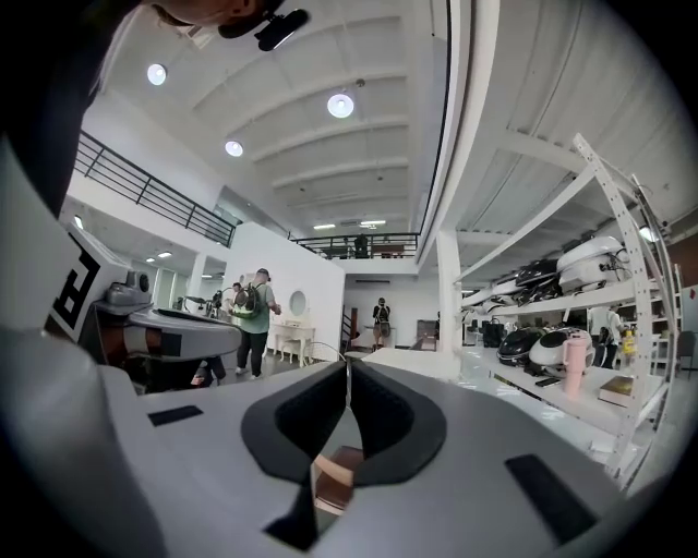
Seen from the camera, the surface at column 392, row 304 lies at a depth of 5.38 m.
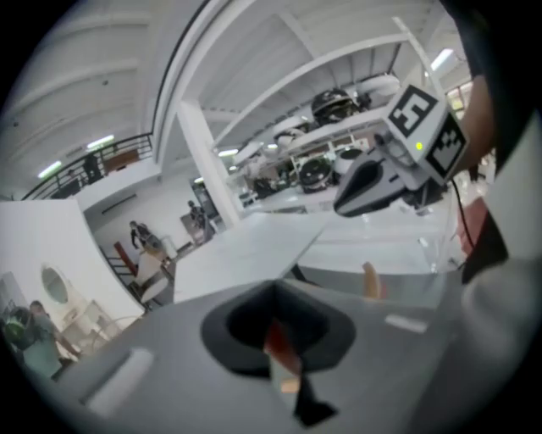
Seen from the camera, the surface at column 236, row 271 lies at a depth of 0.43 m.
